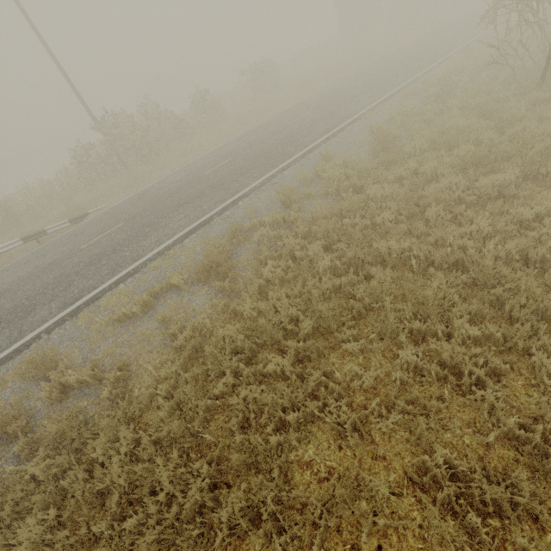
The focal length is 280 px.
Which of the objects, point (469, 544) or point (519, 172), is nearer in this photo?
point (469, 544)

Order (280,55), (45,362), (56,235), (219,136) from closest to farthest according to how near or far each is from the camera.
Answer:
(45,362) → (56,235) → (219,136) → (280,55)

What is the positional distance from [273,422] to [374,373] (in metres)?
1.59

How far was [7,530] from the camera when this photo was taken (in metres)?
3.75

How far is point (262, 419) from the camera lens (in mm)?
3836

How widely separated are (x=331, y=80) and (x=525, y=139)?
19285mm

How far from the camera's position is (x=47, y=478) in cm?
428

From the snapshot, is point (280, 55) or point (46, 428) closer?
point (46, 428)

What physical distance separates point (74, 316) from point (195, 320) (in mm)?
4178

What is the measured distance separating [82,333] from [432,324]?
7752mm

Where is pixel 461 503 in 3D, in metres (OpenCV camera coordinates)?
(1.98, 2.42, 2.93)

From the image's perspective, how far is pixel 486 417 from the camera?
10.5 ft

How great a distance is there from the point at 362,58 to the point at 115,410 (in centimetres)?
3086

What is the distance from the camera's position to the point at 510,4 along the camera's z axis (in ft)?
24.7

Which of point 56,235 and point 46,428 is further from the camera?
point 56,235

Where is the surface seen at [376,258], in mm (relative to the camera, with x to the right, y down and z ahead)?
(2098, -348, 5715)

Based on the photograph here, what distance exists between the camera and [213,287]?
22.0ft

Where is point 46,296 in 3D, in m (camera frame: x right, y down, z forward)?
(-6.97, 0.64, 8.40)

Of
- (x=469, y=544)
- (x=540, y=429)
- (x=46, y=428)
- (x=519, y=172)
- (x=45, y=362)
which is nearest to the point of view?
(x=469, y=544)

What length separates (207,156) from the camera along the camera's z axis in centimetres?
1532

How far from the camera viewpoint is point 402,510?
3.02 m
